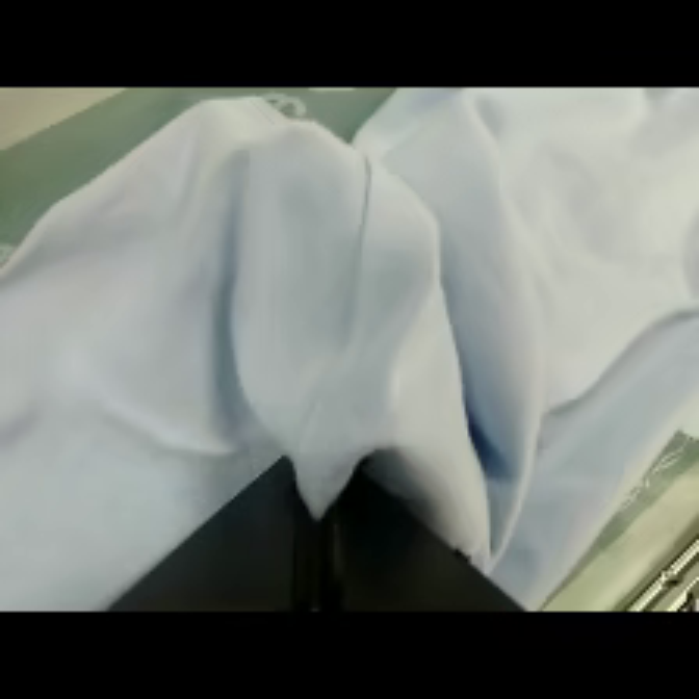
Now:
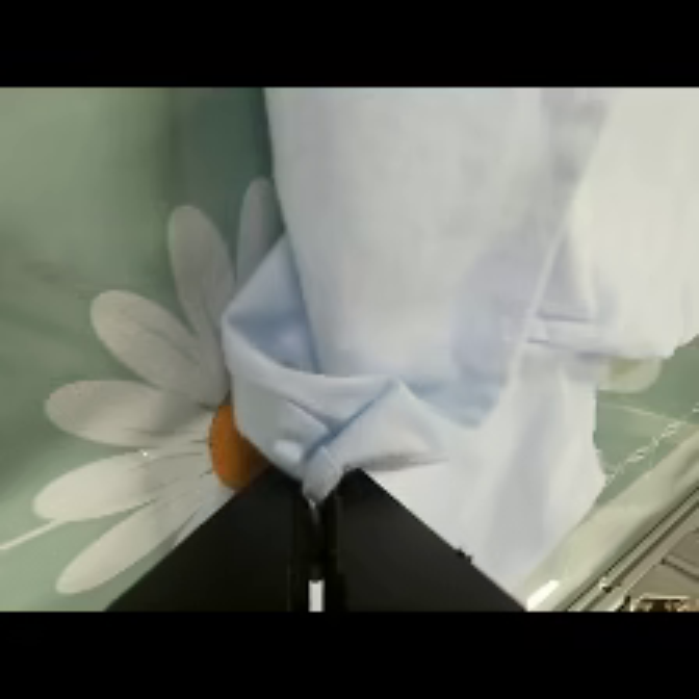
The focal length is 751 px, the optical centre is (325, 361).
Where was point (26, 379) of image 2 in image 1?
out of view
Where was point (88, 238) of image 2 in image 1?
out of view
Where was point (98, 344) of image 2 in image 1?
out of view
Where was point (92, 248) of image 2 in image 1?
out of view
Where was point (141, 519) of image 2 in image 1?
out of view
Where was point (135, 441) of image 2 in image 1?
out of view
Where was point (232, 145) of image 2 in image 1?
out of view
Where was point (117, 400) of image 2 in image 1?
out of view
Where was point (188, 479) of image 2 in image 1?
out of view
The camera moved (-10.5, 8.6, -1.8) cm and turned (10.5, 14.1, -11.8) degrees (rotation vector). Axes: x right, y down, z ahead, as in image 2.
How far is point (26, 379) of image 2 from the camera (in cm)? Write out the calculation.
In image 1: out of view, so can't triangulate
Estimated depth: about 14.2 cm
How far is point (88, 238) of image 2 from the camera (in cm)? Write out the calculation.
In image 1: out of view, so can't triangulate
Estimated depth: about 14.1 cm
